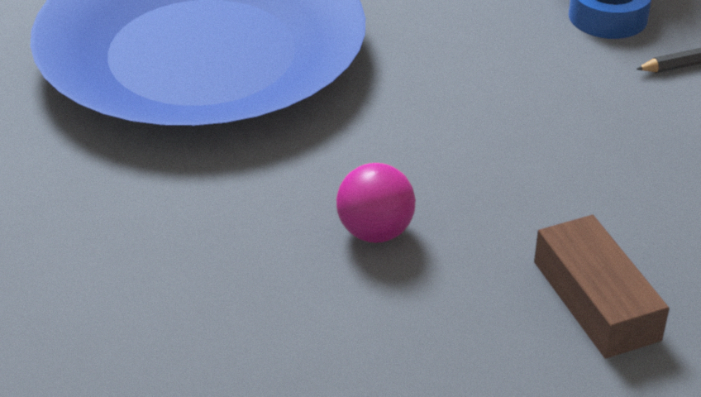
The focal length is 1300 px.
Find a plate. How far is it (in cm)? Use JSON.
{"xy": [194, 55], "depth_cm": 78.0}
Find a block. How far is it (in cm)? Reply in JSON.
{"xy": [600, 286], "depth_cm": 60.3}
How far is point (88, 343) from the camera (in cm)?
60.7
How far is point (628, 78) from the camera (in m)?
0.767
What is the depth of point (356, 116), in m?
0.740
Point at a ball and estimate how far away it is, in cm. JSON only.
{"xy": [375, 203], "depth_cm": 63.3}
